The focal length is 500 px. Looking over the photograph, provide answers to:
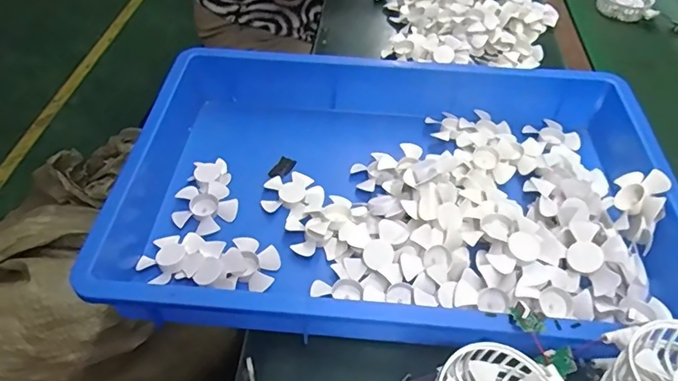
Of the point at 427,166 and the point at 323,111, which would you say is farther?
the point at 323,111

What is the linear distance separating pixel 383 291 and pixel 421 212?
8.9cm

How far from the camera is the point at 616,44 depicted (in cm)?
82.2

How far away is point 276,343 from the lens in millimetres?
460

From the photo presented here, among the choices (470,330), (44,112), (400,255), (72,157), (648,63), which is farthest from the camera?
(44,112)

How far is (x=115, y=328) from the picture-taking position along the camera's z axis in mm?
843

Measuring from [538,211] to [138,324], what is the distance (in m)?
0.687

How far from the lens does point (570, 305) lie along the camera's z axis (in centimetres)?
46.0

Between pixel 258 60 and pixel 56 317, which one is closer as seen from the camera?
pixel 258 60

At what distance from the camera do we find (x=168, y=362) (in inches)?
34.82

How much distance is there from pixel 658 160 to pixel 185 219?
0.507 meters

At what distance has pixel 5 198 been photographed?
1461 millimetres

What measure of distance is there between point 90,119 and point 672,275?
172.7cm

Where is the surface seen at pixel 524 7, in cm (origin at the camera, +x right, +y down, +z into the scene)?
(29.9, -29.5, 82.7)

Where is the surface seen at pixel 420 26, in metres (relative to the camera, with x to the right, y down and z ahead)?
(0.128, -0.259, 0.802)

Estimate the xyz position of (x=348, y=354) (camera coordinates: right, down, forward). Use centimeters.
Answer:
(0.9, 15.2, 45.8)

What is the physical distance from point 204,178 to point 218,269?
0.129 metres

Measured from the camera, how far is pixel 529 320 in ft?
1.273

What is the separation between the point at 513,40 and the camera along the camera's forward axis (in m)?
0.774

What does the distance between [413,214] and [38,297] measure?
0.650m

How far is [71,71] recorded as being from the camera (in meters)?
1.772

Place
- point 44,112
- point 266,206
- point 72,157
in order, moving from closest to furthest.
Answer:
point 266,206 < point 72,157 < point 44,112

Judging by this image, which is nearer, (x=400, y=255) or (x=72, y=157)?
(x=400, y=255)
